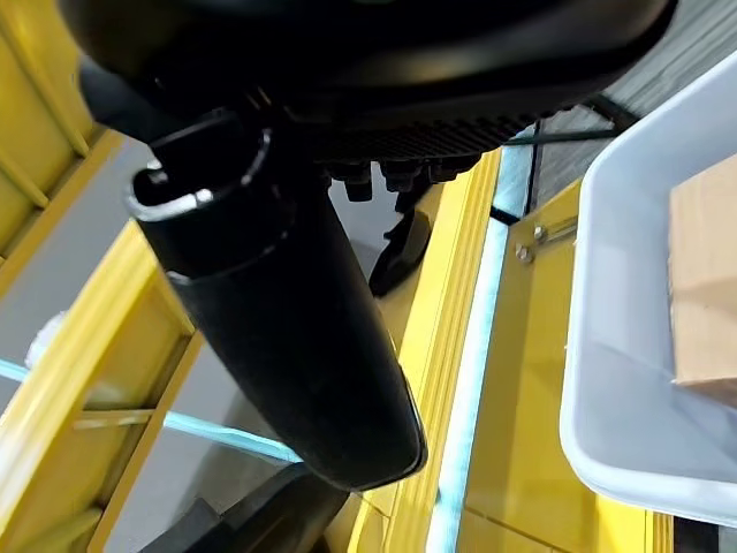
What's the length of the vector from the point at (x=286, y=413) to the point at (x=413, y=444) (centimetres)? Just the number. 3.7
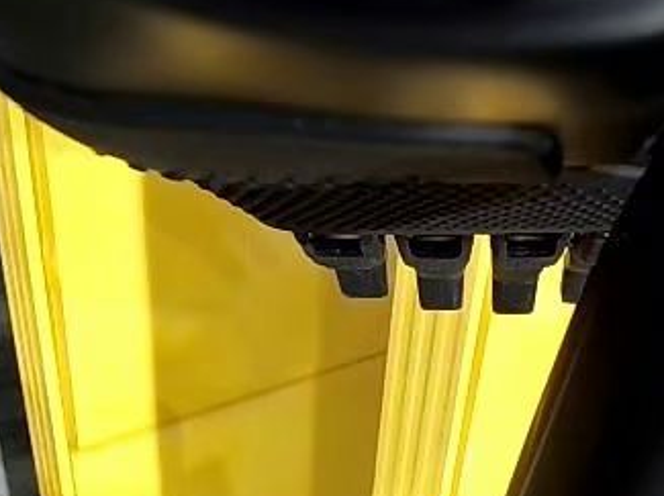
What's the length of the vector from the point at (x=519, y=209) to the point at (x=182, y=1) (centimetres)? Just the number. 4.7
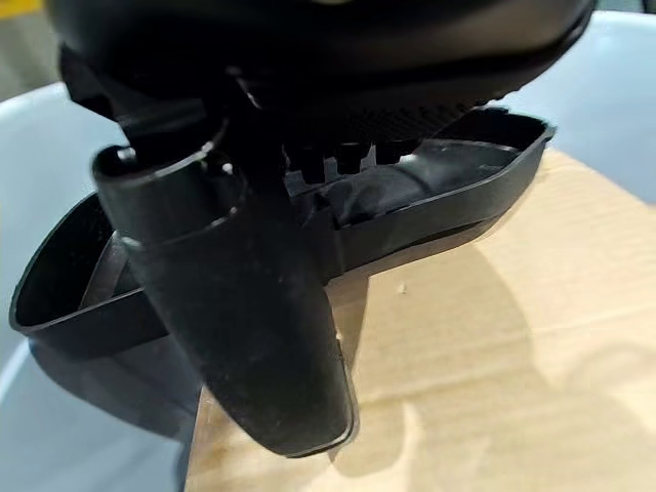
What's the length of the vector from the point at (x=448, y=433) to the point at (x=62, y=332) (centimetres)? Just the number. 15.8
